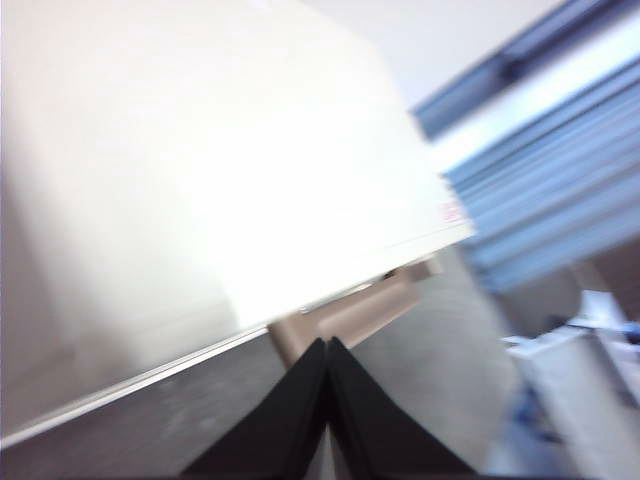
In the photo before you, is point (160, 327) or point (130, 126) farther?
point (130, 126)

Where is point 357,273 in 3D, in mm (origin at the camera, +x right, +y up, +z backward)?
(15, -16, -220)

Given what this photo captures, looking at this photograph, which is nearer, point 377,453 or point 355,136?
point 377,453

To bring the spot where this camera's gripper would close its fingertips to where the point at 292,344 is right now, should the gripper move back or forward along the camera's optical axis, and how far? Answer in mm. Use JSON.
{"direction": "forward", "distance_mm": 63}

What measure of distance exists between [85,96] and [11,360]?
0.265ft

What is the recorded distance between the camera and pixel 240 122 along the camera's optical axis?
0.647 feet

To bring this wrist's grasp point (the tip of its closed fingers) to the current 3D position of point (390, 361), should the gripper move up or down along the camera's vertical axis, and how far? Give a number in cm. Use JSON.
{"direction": "down", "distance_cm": 12.9}

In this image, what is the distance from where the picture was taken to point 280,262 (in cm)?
17.7

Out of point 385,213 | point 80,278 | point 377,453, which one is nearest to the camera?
point 377,453

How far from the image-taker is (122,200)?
135mm

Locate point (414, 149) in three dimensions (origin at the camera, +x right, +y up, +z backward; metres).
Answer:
(0.073, 0.077, -0.381)

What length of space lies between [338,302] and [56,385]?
0.417 ft

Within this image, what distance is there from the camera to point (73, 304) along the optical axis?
11.9cm

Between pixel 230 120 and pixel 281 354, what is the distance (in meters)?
0.10

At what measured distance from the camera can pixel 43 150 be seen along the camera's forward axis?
12.4cm

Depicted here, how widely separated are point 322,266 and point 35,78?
0.12 m

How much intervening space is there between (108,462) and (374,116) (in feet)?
0.97

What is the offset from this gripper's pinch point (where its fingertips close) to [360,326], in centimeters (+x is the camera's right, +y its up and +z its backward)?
(1.6, -1.3, -10.4)

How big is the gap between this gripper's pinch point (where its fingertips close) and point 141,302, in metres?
0.05

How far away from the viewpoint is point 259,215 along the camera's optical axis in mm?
179

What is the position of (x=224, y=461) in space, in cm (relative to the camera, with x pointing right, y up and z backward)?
(-1.6, -3.4, -7.1)

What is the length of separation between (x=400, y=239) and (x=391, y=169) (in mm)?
64

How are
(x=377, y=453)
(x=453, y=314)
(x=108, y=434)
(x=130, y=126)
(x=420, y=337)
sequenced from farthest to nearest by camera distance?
(x=453, y=314) → (x=420, y=337) → (x=108, y=434) → (x=130, y=126) → (x=377, y=453)

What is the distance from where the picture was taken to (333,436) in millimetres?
96

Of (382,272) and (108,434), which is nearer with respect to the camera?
(382,272)

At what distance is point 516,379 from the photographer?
0.91 m

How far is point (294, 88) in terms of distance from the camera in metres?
0.25
